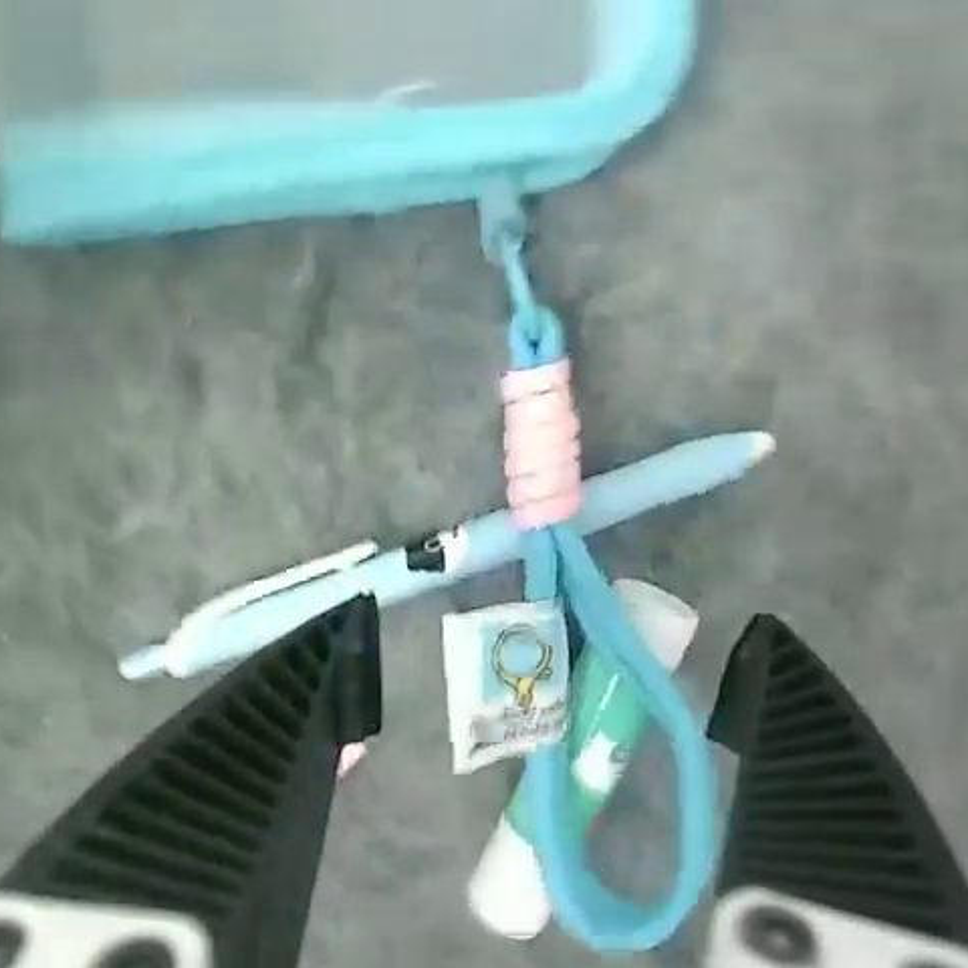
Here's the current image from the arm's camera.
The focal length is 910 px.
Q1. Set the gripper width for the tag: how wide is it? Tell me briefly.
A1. I'd say 2.6 centimetres.

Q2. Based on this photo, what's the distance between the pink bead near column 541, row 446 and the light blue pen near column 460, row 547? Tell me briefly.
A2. 3.1 centimetres

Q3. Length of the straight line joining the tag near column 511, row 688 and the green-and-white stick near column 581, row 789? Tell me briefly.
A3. Approximately 3.1 centimetres.

